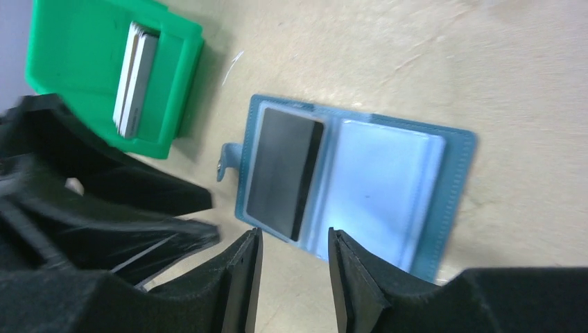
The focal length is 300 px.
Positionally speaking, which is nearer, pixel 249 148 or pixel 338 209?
pixel 338 209

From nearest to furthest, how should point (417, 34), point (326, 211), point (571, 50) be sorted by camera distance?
point (571, 50), point (417, 34), point (326, 211)

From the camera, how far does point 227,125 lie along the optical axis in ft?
0.852

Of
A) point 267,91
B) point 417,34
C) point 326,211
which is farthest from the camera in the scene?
point 267,91

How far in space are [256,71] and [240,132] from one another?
5.1 centimetres

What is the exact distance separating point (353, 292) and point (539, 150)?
0.117m

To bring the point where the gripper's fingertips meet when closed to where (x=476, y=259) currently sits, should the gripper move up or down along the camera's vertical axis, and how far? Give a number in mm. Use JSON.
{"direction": "down", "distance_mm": 21}

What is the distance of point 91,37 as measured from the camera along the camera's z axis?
1.036ft

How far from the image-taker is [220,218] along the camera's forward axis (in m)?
0.270

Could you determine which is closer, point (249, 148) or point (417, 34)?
point (417, 34)

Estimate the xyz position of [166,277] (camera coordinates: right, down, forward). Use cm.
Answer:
(-14.4, 11.6, 32.3)

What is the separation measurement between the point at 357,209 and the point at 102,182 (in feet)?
0.537

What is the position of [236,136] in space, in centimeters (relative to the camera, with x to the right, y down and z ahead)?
(-5.3, -2.9, 25.5)

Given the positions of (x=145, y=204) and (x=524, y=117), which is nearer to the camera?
(x=524, y=117)

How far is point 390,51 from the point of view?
7.06 inches

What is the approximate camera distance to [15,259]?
5.47 inches

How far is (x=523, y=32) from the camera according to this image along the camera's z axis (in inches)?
5.65

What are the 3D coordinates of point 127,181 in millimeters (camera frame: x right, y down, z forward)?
(-114, 7, 198)

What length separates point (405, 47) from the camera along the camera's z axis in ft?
0.572

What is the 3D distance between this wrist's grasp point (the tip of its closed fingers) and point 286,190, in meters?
0.066

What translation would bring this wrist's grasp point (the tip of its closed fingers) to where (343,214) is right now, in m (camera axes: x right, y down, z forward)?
(0.030, 0.001, 0.042)

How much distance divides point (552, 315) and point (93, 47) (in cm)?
40.5

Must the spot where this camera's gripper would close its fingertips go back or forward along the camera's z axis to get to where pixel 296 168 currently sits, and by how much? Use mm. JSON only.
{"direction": "forward", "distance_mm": 59}

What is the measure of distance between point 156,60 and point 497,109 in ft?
0.787

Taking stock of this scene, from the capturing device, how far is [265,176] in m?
0.224

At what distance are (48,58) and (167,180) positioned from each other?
8.69 inches

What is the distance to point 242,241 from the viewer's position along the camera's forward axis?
12.1cm
